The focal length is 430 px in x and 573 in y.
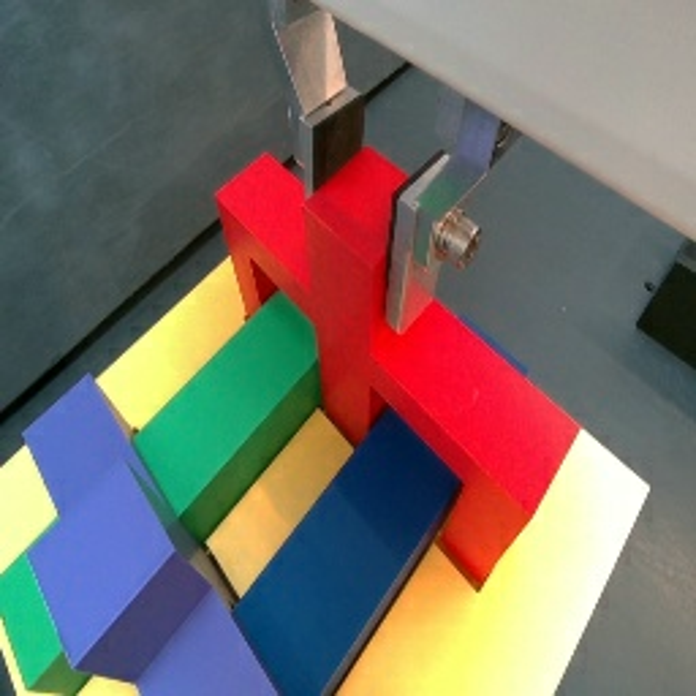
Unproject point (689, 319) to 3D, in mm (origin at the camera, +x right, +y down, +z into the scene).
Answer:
(213, -14, 257)

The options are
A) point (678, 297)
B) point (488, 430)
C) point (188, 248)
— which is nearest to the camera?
point (488, 430)

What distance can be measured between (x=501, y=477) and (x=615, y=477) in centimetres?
9.9

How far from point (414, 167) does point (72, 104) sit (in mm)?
262

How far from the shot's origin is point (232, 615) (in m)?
0.141

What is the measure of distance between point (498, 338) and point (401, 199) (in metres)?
0.204

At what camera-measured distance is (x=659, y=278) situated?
30.1 cm

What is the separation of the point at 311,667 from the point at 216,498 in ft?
0.222

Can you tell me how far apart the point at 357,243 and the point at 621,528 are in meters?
0.150

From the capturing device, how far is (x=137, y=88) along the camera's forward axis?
31.0cm

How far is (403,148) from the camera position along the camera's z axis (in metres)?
0.382

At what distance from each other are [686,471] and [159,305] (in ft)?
1.156

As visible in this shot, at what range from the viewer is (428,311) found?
6.04 inches

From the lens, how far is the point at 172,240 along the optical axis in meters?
0.327

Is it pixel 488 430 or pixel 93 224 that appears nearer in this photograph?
pixel 488 430

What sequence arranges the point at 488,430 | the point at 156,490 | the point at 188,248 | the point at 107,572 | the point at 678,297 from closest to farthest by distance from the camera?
1. the point at 107,572
2. the point at 488,430
3. the point at 156,490
4. the point at 678,297
5. the point at 188,248

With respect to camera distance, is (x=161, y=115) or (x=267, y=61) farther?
(x=267, y=61)

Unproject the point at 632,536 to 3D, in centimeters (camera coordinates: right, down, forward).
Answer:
(15.8, 7.6, 22.8)

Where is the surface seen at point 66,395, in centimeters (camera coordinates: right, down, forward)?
(-11.3, 1.4, 17.5)

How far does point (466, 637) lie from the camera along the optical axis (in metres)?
0.166

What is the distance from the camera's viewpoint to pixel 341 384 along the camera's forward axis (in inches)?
7.18

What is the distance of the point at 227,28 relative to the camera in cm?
34.0

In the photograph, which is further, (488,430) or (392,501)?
(392,501)
